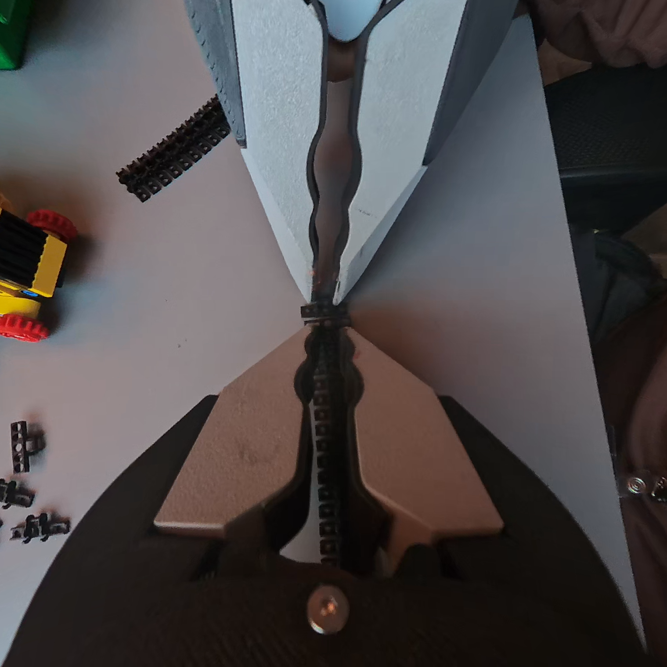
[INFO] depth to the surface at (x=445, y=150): 19.3 cm
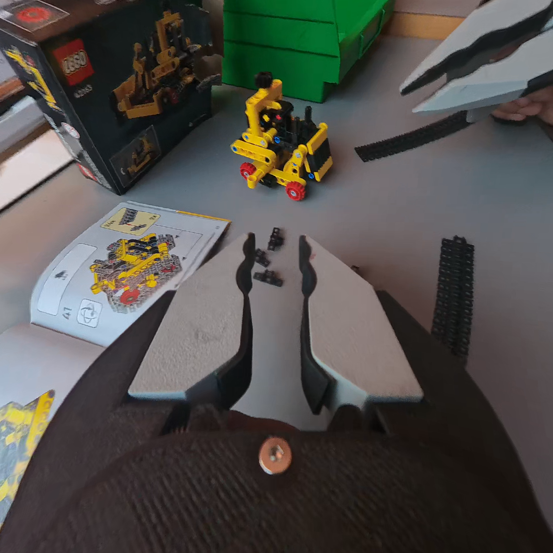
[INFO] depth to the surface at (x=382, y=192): 23.2 cm
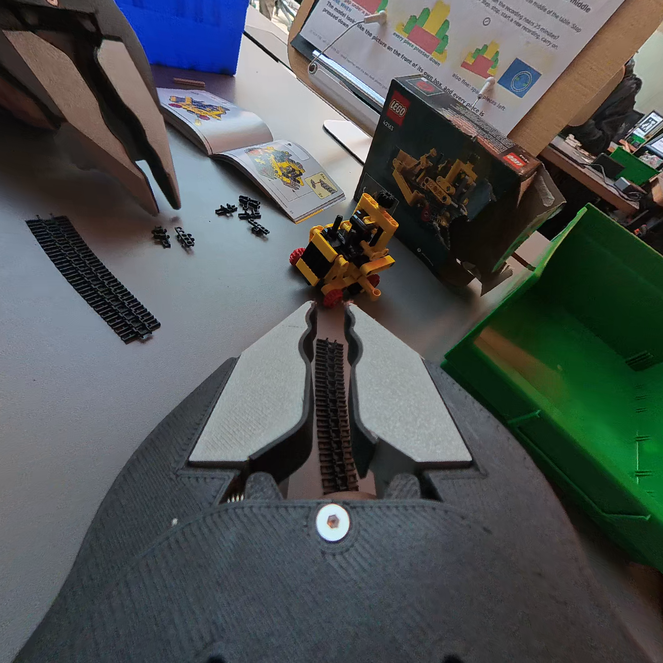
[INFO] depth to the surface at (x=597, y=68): 26.0 cm
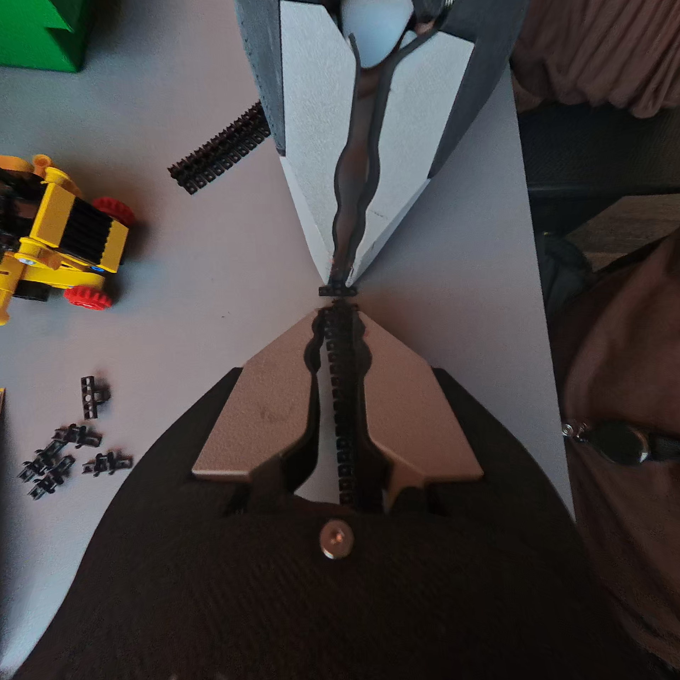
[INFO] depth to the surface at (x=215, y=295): 15.7 cm
